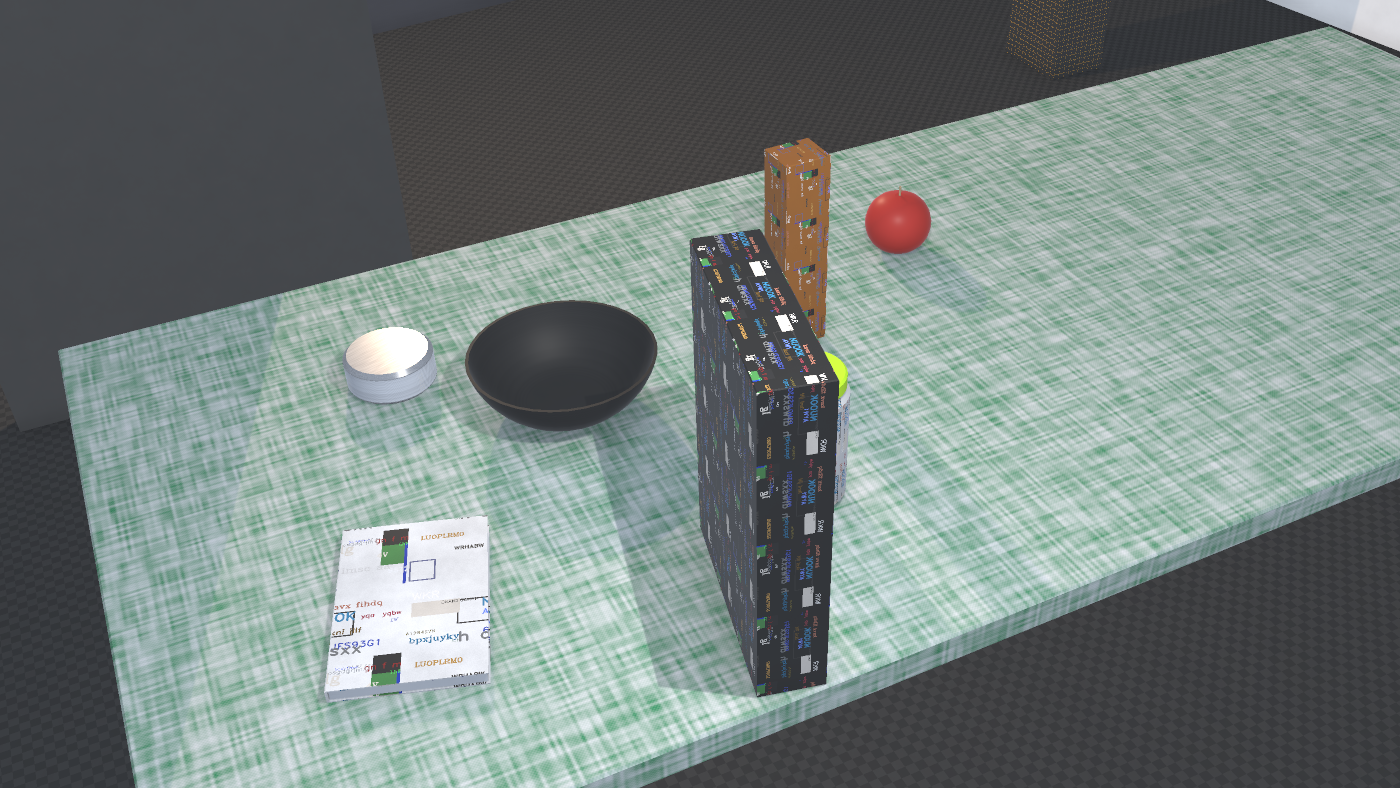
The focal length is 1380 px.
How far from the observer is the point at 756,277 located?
0.935 meters

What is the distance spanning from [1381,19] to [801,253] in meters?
2.995

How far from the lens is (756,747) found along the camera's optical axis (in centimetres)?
186.1

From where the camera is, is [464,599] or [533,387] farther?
[533,387]

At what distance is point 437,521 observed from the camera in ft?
3.750

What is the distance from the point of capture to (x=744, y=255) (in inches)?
37.71

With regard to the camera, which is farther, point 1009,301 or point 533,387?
point 1009,301

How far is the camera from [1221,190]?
1.573 meters

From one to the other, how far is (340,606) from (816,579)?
1.256ft

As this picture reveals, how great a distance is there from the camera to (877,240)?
145.9cm

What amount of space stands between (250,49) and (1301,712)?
6.221 ft

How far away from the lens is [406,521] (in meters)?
1.162

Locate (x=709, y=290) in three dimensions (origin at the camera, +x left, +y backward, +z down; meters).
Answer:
(-0.006, -0.933, -0.070)

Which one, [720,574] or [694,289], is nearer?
[694,289]

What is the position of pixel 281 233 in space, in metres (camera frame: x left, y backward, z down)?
(0.750, -2.464, -0.288)

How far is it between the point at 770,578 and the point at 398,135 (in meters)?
2.665

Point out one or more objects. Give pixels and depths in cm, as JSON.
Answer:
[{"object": "book", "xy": [411, 610], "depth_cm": 106.3}]

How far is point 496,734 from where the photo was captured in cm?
98.0
